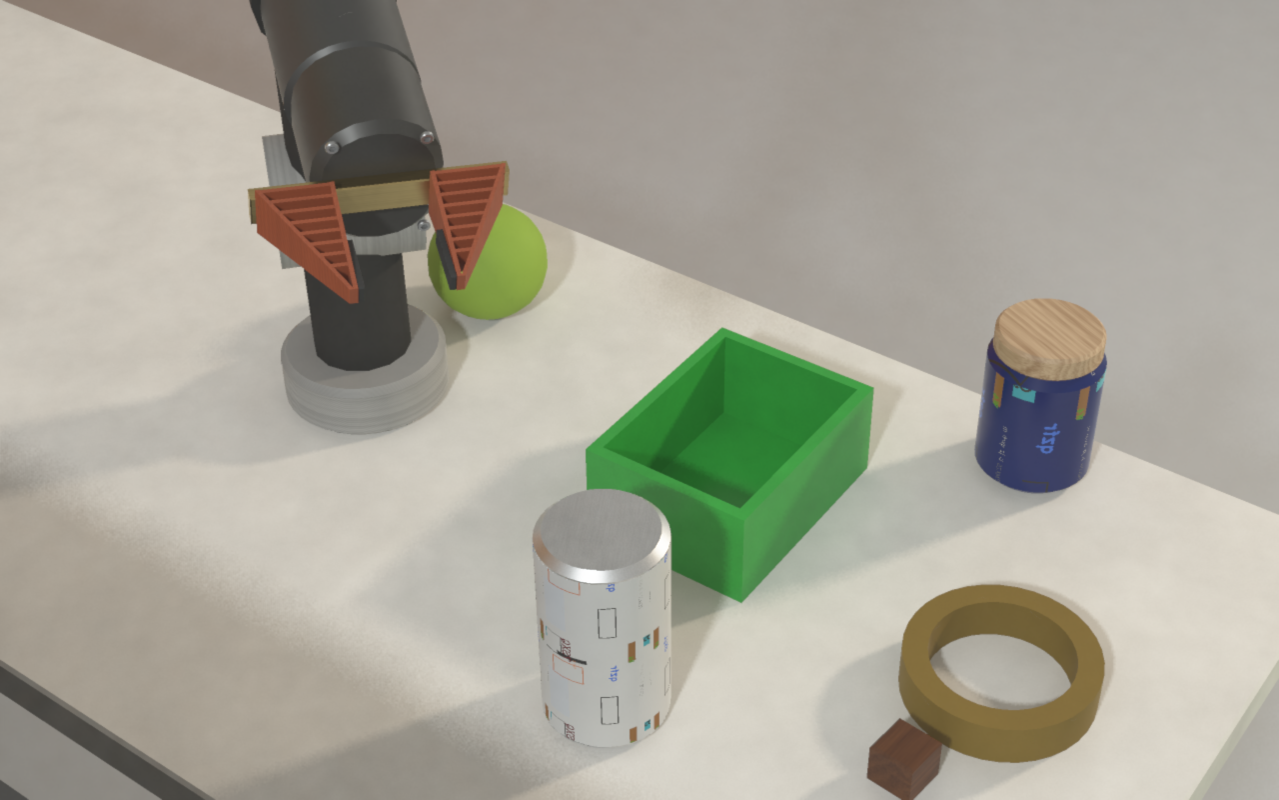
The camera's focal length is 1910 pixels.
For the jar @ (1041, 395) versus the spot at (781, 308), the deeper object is the spot at (781, 308).
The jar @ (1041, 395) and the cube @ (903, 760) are 24 cm apart.
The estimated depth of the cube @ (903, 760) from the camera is 92 cm.
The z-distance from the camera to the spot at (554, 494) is 112 cm.
